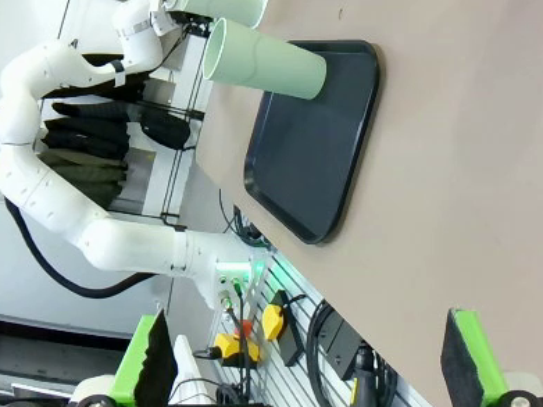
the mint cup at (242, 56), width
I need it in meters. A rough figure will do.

0.07 m.

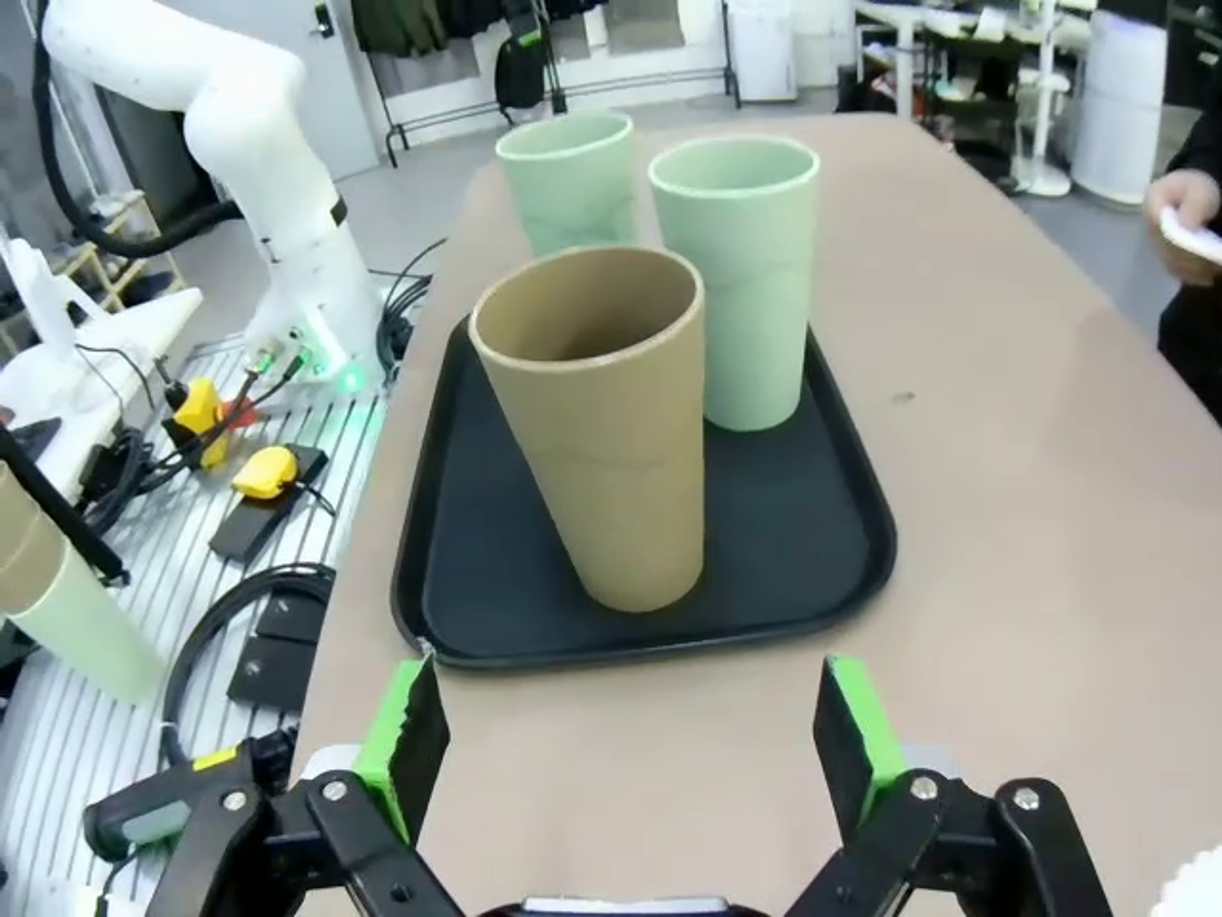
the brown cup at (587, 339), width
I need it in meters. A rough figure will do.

0.07 m.

